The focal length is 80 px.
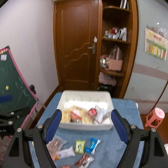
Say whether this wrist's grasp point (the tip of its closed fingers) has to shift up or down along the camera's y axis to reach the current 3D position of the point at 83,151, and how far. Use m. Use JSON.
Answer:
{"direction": "down", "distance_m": 0.274}

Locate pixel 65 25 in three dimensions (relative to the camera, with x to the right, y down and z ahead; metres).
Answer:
(-0.353, -1.123, 1.183)

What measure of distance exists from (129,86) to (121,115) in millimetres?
607

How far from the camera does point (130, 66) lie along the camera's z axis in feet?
2.48

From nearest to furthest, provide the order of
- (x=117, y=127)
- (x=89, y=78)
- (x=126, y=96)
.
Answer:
1. (x=117, y=127)
2. (x=126, y=96)
3. (x=89, y=78)

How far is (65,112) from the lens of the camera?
421mm

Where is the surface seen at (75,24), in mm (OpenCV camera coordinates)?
(-166, -1114, 1150)

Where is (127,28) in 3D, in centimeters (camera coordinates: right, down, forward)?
(50.8, -67.8, 67.2)

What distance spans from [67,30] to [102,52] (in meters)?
0.80

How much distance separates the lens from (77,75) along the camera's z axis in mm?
1722

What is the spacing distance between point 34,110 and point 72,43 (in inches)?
53.34

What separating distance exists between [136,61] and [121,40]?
0.936 feet

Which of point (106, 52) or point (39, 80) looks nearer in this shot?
point (39, 80)

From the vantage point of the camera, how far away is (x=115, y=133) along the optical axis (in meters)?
0.35

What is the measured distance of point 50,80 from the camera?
151.5 cm

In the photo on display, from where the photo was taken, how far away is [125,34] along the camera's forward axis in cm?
70.1

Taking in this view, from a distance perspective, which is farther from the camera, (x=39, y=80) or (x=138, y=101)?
(x=39, y=80)

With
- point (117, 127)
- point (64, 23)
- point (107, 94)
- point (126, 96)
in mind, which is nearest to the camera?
point (117, 127)

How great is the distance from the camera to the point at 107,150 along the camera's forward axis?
270mm

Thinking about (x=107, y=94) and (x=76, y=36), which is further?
(x=76, y=36)

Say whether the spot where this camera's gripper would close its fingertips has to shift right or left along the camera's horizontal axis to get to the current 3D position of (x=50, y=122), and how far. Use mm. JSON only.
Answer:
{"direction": "left", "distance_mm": 46}

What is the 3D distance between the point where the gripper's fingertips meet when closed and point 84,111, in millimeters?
332

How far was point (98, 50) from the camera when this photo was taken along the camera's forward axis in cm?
133.3

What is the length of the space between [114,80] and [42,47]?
52.24 inches

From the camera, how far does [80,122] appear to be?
1.306 ft

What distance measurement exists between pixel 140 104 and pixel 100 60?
107.7 centimetres

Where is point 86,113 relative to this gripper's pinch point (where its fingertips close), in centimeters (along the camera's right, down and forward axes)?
(1.0, 12.1, 29.1)
